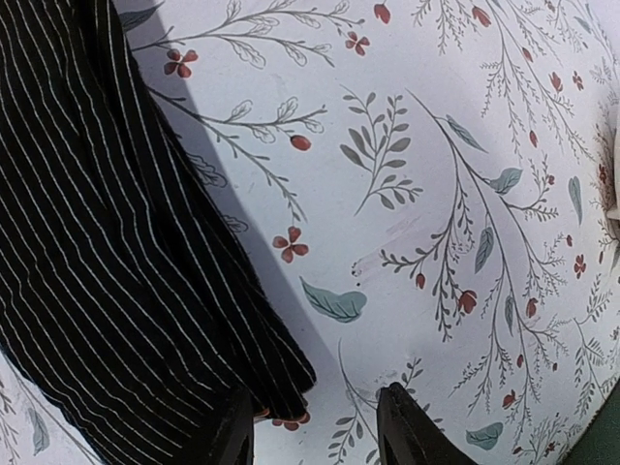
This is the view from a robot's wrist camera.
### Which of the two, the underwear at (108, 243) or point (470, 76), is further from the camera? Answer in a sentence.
Between point (470, 76) and the underwear at (108, 243), the one that lies farther from the camera is point (470, 76).

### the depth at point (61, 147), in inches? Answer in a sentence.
The depth of point (61, 147) is 3.6 inches.

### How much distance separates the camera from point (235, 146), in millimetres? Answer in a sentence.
Looking through the camera, point (235, 146) is about 116 millimetres away.

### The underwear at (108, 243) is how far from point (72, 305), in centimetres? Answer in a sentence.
The straight-line distance between point (72, 305) and the underwear at (108, 243) is 2.7 centimetres.

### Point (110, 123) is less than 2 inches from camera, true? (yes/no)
no

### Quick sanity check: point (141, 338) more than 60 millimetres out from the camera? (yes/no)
yes

